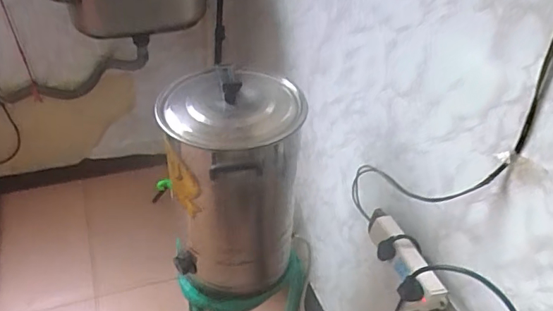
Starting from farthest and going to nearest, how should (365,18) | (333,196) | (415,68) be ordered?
(333,196) > (365,18) > (415,68)

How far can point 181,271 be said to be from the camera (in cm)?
98.8

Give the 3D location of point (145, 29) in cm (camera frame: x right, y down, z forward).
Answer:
(-39.0, -37.3, 142.7)

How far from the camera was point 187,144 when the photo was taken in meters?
0.762

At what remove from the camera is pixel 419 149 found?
0.827 meters

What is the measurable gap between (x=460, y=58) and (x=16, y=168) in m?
1.888

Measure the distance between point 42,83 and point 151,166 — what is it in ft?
1.691

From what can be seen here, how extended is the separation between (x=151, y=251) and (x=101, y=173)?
544 millimetres

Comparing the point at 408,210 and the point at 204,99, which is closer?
the point at 204,99

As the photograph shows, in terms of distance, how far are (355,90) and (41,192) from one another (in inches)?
59.58

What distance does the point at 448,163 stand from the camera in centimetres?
75.2

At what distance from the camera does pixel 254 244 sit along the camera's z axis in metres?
0.893

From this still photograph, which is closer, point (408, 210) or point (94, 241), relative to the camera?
point (408, 210)

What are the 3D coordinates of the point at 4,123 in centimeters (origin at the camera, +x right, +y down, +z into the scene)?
(-110.7, -12.9, 189.2)

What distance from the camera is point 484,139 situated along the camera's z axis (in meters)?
0.671

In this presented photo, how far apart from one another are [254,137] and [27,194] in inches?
59.08

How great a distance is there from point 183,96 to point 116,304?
962mm

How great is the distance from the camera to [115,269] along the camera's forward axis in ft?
5.245

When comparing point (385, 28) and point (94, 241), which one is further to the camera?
point (94, 241)

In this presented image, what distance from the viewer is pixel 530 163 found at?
617 mm

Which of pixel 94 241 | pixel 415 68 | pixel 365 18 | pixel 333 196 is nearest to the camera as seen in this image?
pixel 415 68

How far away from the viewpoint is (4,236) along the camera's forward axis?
163.7cm

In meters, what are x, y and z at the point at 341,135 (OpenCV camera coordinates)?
(0.134, -0.042, 1.057)
